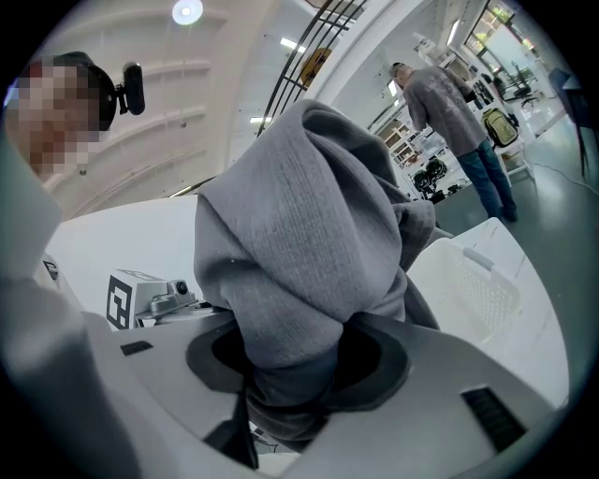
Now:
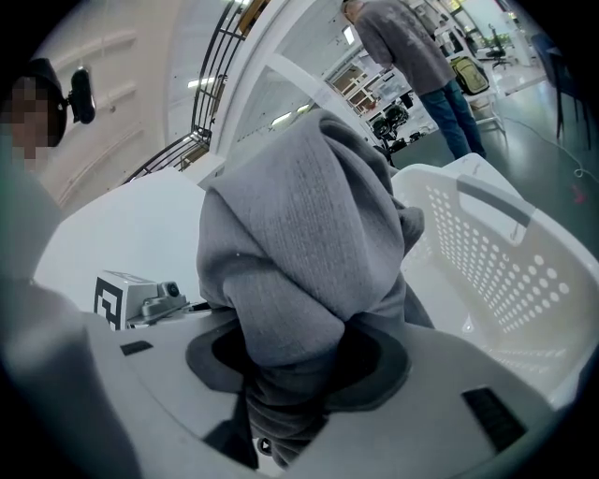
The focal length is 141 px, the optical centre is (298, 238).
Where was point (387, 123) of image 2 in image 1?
[427, 176]
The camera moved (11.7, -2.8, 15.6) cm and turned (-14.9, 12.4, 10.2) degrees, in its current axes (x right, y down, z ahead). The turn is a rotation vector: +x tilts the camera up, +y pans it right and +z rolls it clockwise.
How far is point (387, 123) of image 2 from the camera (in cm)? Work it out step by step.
Same point in image 1: (427, 176)
Lens distortion: too large to triangulate
Estimated depth: about 156.9 cm
